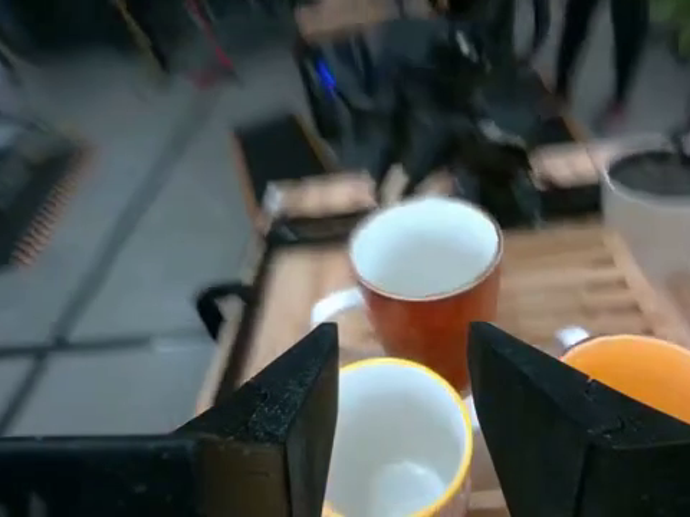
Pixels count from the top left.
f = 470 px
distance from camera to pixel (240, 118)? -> roughly 3.32 metres
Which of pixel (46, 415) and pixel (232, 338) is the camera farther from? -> pixel (46, 415)
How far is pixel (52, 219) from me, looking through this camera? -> roughly 2.74 metres
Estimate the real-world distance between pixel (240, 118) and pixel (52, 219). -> roughly 1.36 metres
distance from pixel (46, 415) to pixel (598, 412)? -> roughly 2.03 metres
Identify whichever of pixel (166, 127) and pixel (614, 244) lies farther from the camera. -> pixel (166, 127)
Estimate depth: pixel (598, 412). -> roughly 0.06 metres
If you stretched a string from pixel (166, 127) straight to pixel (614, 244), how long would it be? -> roughly 3.54 metres
